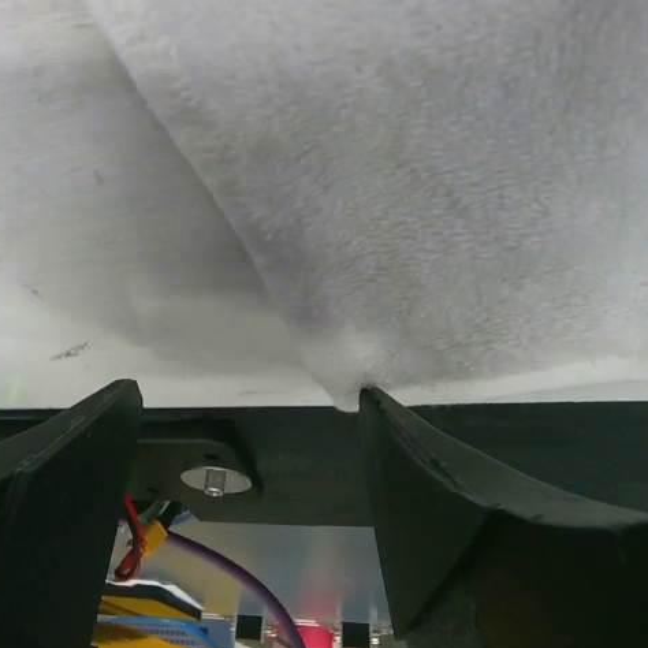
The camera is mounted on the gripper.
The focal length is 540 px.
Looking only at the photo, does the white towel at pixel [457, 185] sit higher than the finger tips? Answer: Yes.
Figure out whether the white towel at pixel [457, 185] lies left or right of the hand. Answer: For alignment with the white towel, the direction of travel is right.
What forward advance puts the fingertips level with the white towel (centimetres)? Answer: In the pointing direction, the distance still to close between the jaws and the white towel is 0.6 cm.
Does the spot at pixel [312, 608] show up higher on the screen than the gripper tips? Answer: No.
